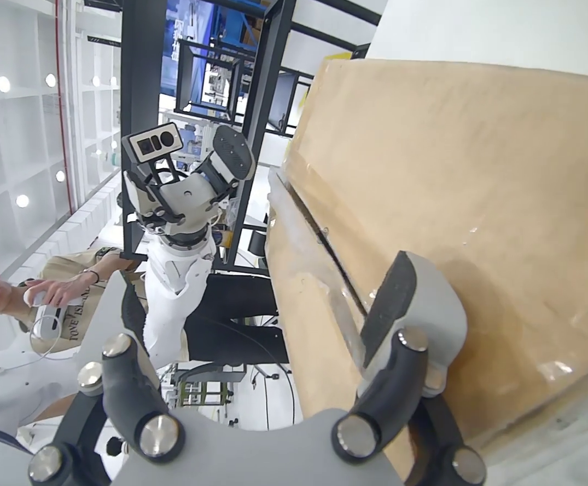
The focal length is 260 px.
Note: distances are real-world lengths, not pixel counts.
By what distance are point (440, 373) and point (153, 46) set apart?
3.044 feet

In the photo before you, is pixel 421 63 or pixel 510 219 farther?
pixel 421 63

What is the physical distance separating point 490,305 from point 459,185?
0.044 meters

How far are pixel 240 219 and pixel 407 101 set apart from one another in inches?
26.55

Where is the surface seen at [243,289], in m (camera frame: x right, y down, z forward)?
(-0.190, 0.176, 0.958)

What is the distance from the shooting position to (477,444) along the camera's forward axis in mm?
78

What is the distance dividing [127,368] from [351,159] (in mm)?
166

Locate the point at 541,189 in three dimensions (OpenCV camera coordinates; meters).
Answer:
(0.069, -0.015, 0.075)

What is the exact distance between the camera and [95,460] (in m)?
0.059

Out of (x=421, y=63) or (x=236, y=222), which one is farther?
(x=236, y=222)

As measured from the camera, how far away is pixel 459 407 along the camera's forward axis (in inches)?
3.37

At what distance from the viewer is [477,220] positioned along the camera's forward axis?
0.092 meters

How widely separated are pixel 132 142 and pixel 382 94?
27.5 cm

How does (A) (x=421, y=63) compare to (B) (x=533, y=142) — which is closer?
(B) (x=533, y=142)

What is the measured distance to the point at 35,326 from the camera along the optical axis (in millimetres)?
742

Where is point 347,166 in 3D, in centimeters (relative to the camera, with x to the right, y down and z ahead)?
(3.5, -5.1, 18.4)

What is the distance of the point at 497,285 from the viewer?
82mm

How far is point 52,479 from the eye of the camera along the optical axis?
4.8cm

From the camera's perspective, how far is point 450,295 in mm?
82

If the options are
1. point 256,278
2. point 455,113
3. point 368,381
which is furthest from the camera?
point 256,278

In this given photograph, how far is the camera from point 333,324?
0.182m

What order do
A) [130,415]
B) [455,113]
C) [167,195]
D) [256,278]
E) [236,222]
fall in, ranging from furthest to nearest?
[256,278] → [236,222] → [167,195] → [455,113] → [130,415]

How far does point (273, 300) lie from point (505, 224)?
3.165ft
